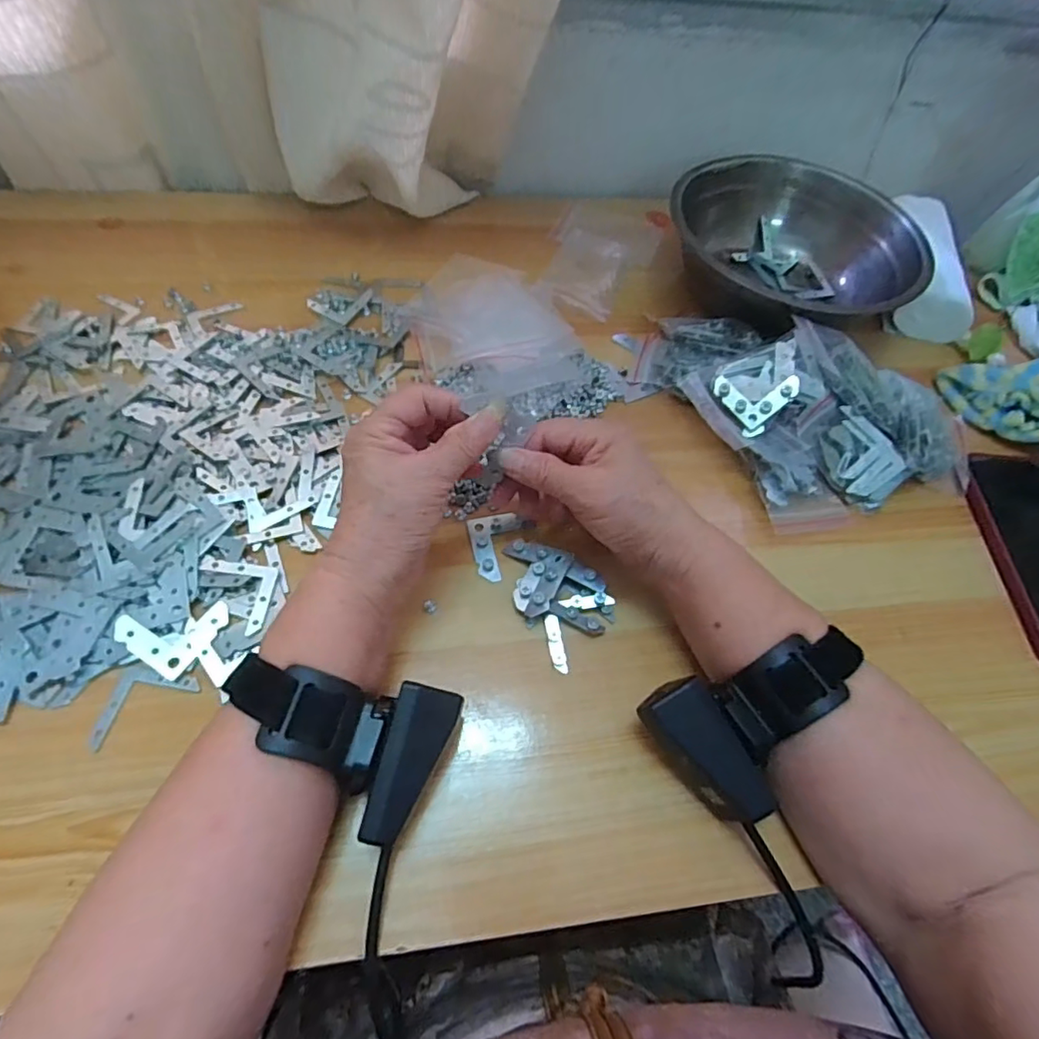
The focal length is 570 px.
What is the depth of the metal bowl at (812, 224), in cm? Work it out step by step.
Opposite edges: (680, 250), (932, 252)
Actual size ≈ 21.8 cm
Apparent size = √((932 - 680)² + (252 - 250)²) = 252 px
Depth = focal length × actual size / apparent size = 570 × 21.8 / 252 = 49.3 cm
